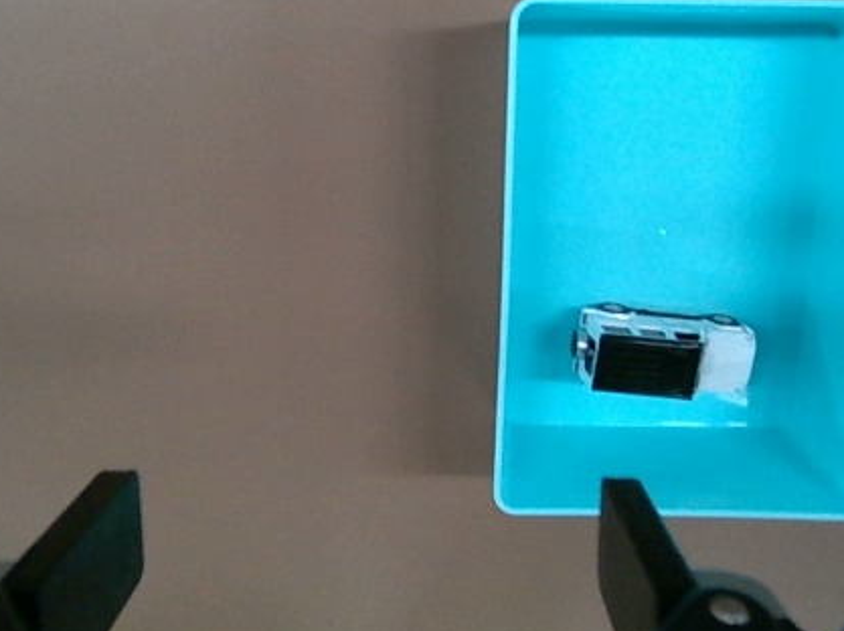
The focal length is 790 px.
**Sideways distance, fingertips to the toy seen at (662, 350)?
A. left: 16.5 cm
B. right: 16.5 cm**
B

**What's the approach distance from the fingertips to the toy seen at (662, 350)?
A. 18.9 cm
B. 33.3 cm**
B

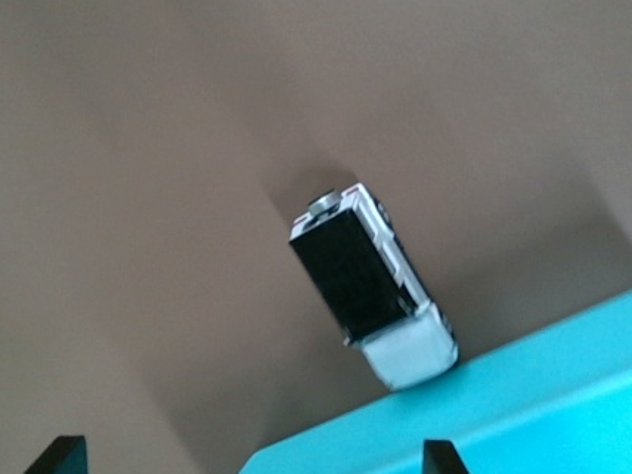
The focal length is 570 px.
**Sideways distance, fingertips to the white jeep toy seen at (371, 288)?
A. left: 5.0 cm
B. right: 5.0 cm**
B

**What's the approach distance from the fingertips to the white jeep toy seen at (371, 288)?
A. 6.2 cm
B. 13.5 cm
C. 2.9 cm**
B

